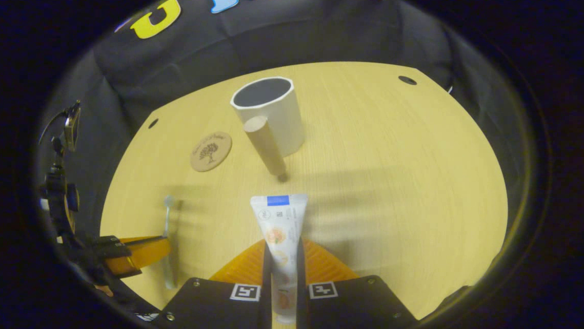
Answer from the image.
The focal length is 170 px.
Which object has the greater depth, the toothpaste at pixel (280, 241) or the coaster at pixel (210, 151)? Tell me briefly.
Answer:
It's the coaster.
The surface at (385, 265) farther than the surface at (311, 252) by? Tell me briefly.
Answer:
Roughly 1.0 inches farther from the camera.
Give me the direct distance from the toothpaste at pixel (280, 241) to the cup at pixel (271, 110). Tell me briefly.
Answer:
It comes to 5.6 inches.
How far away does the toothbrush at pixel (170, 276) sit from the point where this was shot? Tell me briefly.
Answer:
Roughly 6.0 inches.
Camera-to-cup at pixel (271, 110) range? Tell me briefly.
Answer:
6.4 inches, roughly.
